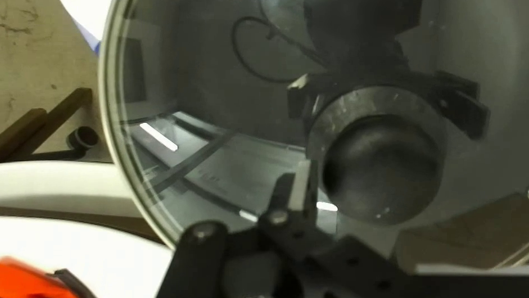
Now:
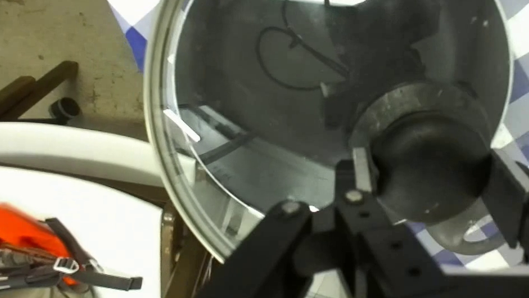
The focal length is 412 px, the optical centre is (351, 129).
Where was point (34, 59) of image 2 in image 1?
[46, 90]
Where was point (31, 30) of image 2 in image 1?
[41, 59]
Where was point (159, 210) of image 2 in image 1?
hidden
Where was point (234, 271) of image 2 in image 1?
on the gripper
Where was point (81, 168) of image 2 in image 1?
[95, 205]
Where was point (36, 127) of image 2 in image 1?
[42, 165]
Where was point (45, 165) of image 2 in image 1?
[57, 206]
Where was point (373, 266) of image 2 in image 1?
on the gripper
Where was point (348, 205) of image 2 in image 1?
on the gripper
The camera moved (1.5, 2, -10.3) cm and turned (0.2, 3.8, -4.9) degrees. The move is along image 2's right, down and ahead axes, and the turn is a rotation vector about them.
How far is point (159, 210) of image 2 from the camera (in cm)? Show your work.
Match in image 1: hidden, so can't triangulate
Depth by eye ≈ 63.0 cm
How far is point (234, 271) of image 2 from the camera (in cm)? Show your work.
Match in image 1: it moves with the camera, so can't triangulate
Depth by eye ≈ 9.3 cm
